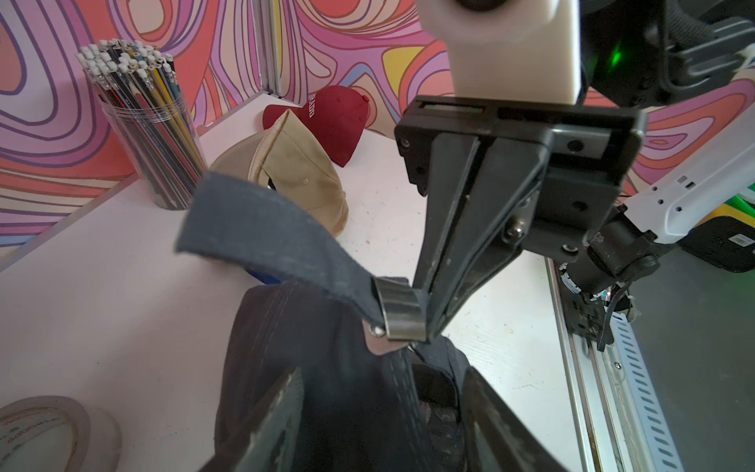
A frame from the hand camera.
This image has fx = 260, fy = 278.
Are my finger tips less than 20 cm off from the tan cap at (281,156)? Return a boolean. false
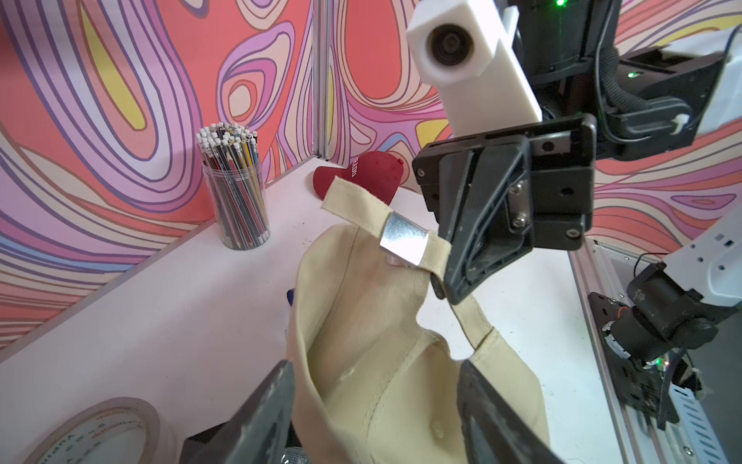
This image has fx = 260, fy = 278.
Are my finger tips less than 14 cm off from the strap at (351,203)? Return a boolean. true
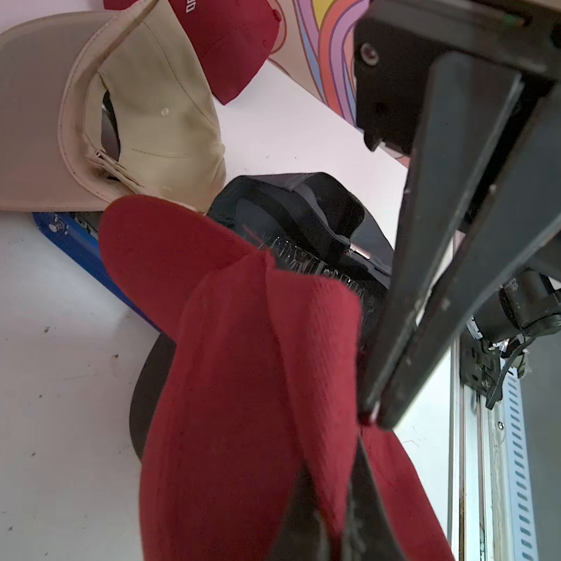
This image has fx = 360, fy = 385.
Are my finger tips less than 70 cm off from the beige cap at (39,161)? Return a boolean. true
